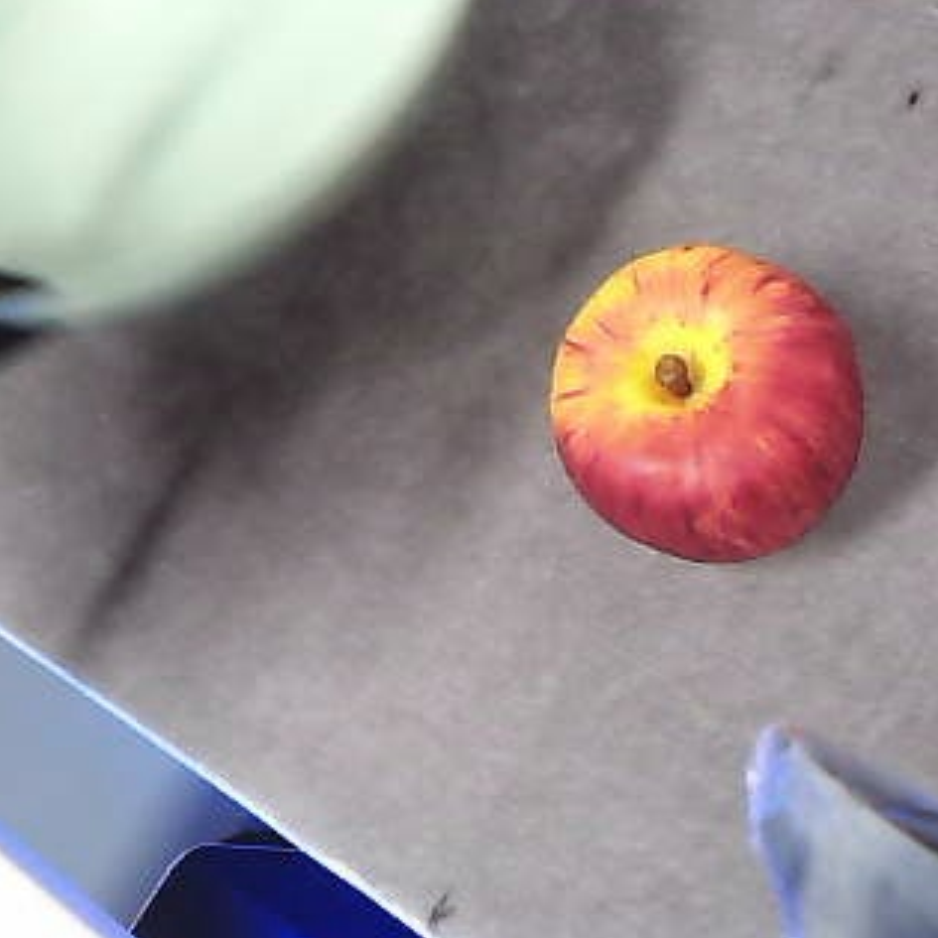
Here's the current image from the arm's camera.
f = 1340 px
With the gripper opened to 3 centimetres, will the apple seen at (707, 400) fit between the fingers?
No.
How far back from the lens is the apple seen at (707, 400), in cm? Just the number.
29.5
